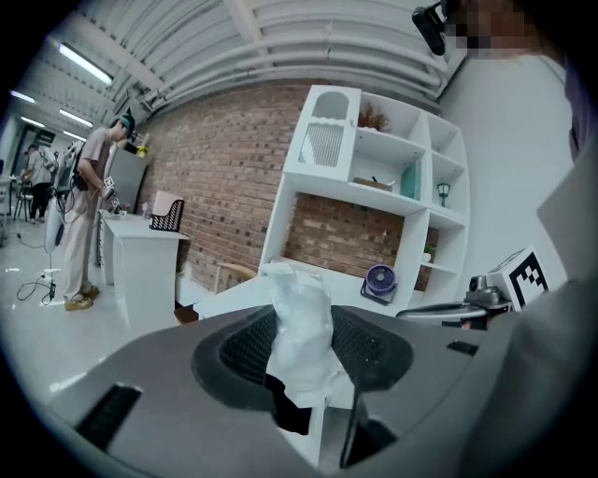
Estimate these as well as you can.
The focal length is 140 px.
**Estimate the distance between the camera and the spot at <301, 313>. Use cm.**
8.5 cm.

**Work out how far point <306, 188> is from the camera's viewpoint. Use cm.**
77.5 cm.

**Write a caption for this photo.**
A wrist-level fisheye view of a bright room with a brick-patterned wall, white shelves and people working at the left.

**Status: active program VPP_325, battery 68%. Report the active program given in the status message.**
VPP_325

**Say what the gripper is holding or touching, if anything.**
A crumpled, soft-looking white item

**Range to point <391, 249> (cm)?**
83.1 cm.

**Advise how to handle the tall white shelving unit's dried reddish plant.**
Lift it gently by its base so that the brittle-looking stems don't snap.

